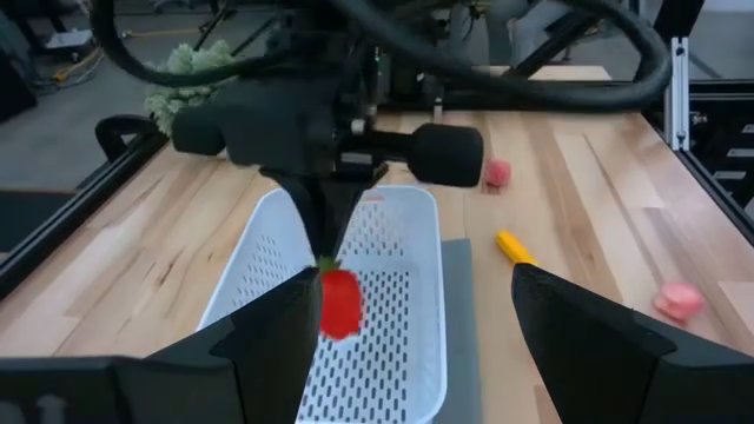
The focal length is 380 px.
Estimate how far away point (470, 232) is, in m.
0.404
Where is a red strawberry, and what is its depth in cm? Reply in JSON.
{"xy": [342, 293], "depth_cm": 23.0}
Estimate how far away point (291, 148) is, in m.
0.162
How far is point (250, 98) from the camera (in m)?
0.162
